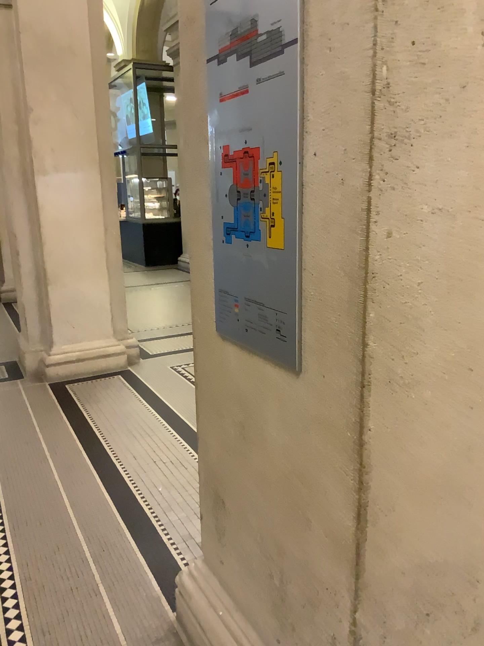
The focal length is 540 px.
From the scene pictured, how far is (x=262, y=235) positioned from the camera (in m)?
1.26

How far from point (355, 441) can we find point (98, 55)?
14.3ft

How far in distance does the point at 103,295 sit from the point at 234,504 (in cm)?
352

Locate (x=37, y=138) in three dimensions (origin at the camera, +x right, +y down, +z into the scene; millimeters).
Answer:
(-1637, -1426, 4332)

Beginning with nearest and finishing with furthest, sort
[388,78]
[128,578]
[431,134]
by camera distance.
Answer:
[388,78] → [431,134] → [128,578]

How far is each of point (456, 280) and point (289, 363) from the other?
15.7 inches

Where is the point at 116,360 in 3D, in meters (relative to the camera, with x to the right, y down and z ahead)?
(-1.15, 0.41, 4.93)

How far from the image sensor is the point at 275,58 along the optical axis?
1.13 meters

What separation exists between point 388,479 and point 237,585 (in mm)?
838

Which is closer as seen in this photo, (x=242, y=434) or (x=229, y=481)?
(x=242, y=434)

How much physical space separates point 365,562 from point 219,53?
1.24m

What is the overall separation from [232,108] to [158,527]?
2018mm

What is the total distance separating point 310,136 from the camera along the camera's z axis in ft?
3.52

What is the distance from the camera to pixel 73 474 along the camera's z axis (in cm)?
312

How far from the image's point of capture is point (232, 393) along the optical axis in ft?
5.09

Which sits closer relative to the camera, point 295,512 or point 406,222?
point 406,222

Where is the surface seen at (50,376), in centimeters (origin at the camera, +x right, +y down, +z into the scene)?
(-165, 52, 467)

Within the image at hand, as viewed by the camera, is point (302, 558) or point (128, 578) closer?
point (302, 558)

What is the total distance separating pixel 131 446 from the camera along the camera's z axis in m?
3.42

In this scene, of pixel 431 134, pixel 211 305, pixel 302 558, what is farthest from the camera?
pixel 211 305

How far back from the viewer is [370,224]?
0.97m

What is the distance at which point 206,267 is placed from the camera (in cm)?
159

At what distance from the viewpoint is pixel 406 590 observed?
123 cm
